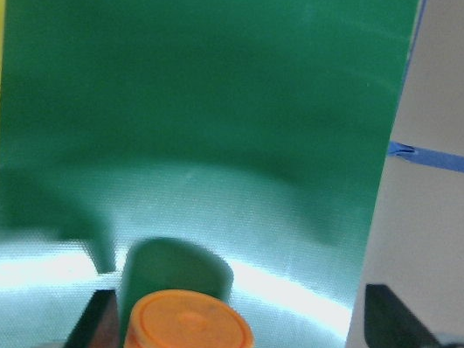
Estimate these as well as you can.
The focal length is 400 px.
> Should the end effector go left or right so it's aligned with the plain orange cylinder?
Left.
